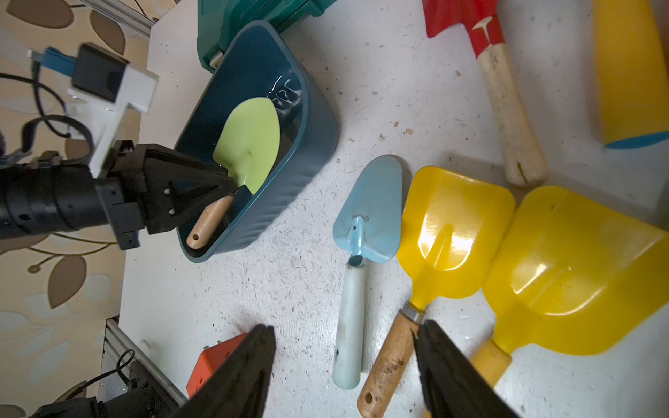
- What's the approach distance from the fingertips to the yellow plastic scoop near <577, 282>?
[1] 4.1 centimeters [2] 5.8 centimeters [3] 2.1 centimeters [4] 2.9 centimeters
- [1] 4.1 centimeters
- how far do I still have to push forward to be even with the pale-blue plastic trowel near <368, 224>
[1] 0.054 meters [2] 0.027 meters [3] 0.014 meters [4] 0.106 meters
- [4] 0.106 meters
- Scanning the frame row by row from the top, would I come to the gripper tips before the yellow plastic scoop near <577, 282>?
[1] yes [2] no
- [2] no
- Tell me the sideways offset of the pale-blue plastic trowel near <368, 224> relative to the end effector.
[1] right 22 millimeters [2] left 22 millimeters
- [1] right 22 millimeters
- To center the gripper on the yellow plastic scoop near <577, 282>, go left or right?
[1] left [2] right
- [2] right
